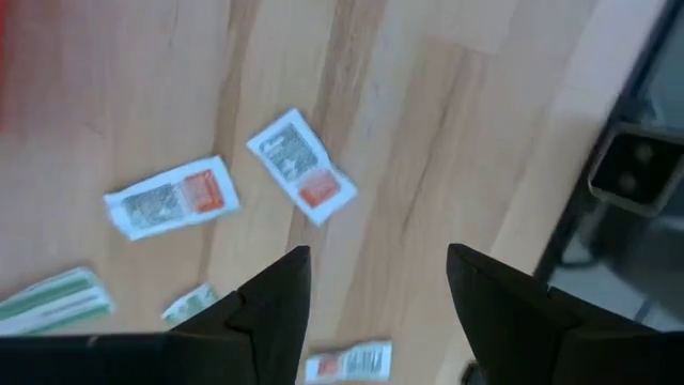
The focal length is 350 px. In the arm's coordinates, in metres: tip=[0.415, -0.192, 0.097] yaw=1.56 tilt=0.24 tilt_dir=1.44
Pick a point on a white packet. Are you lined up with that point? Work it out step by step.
White packet: at (289, 148)
Spot straight below the gripper: (325, 172)
Gap right in the image ≈ -0.019 m
Gap up in the image ≈ 0.014 m
Image right, in the arm's axes = (cos(yaw), sin(yaw)) = (cos(1.56), sin(1.56)) = (0.011, 1.000)
Image up, in the arm's axes = (-sin(yaw), cos(yaw)) = (-1.000, 0.011)
Move = gap right × image right + gap up × image up = -0.019 × (0.011, 1.000) + 0.014 × (-1.000, 0.011) = (-0.014, -0.019) m
Target = tip + move = (0.415, -0.192) + (-0.014, -0.019) = (0.401, -0.211) m
Distance to move = √((-0.014)² + (-0.019)²) = 0.024 m
Lined up (within 0.02 m)? 0.024 ≥ 0.02, so no
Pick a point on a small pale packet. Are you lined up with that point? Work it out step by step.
Small pale packet: at (359, 364)
Spot straight below the gripper: (325, 172)
Gap right in the image ≈ 0.022 m
Gap up in the image ≈ -0.148 m
Image right, in the arm's axes = (cos(yaw), sin(yaw)) = (cos(1.56), sin(1.56)) = (0.011, 1.000)
Image up, in the arm's axes = (-sin(yaw), cos(yaw)) = (-1.000, 0.011)
Move = gap right × image right + gap up × image up = 0.022 × (0.011, 1.000) + (-0.148) × (-1.000, 0.011) = (0.148, 0.020) m
Target = tip + move = (0.415, -0.192) + (0.148, 0.020) = (0.563, -0.172) m
Distance to move = √(0.148² + 0.020²) = 0.149 m
Lined up (within 0.02 m)? 0.149 ≥ 0.02, so no
